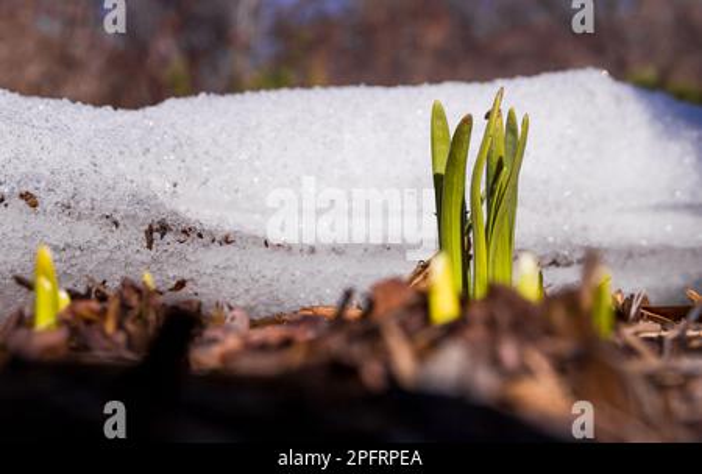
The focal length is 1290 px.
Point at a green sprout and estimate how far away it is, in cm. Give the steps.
Location: (484, 197)
Endpoints: (478, 298), (499, 89)
Span in the image = √((499 - 478)² + (298 - 89)²) = 210 px
True span ≈ 10.0 cm
Depth = focal length · true span / span in the image = 1290 · 10.0 / 210 = 61.4 cm
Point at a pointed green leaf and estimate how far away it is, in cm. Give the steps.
Location: (456, 200)
Endpoints: (456, 287), (464, 117)
Span in the image = √((464 - 456)² + (287 - 117)²) = 170 px
True span ≈ 8.0 cm
Depth = focal length · true span / span in the image = 1290 · 8.0 / 170 = 60.7 cm
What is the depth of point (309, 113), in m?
0.794
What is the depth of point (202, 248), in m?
0.725
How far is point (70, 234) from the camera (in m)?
0.697
